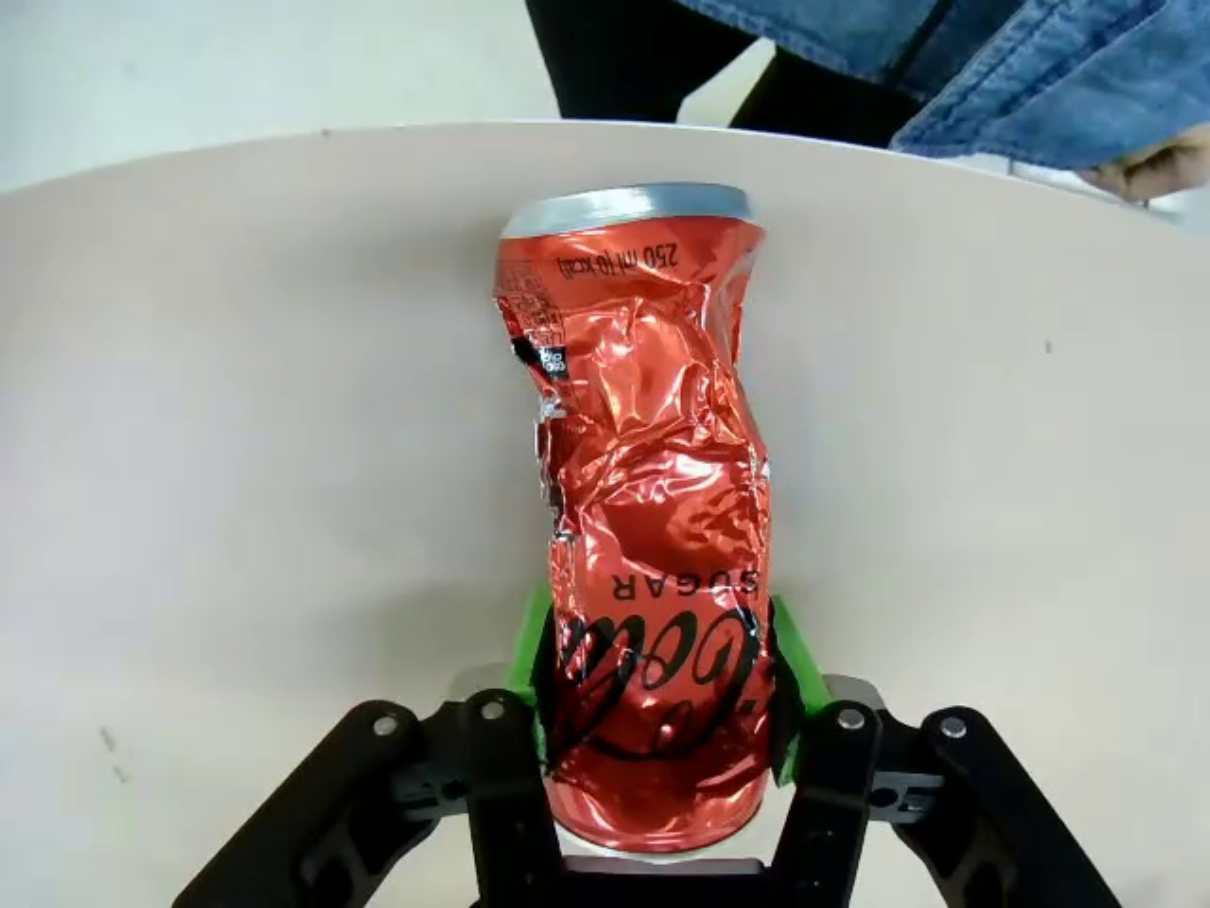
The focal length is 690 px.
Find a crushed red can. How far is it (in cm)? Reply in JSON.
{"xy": [619, 282], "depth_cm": 11.2}
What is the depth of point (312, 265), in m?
0.143
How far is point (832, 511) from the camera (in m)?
0.157
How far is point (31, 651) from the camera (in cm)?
15.2
